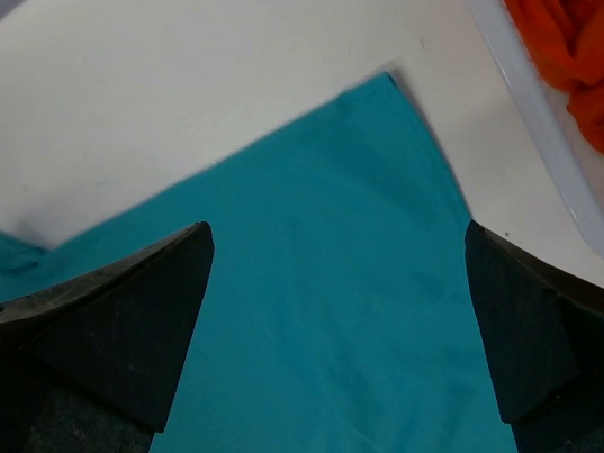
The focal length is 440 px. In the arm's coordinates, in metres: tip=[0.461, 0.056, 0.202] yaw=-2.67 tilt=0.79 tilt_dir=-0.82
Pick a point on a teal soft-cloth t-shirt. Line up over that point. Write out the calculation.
Teal soft-cloth t-shirt: pixel (336, 341)
Spot straight below the gripper: (414, 176)
Gap right in the image: about -0.061 m
Gap up in the image: about -0.137 m
Image right, in the arm's axes = (cos(yaw), sin(yaw)) = (cos(-2.67), sin(-2.67)) = (-0.891, -0.454)
Image up, in the arm's axes = (-sin(yaw), cos(yaw)) = (0.454, -0.891)
Move = gap right * image right + gap up * image up = -0.061 * (-0.891, -0.454) + (-0.137) * (0.454, -0.891) = (-0.008, 0.150) m
New position = tip + move = (0.461, 0.056) + (-0.008, 0.150) = (0.453, 0.206) m
Distance to move = sqrt((-0.008)^2 + 0.150^2) = 0.150 m
Lined up before moving (within 0.02 m)? 0.150 >= 0.02, so no
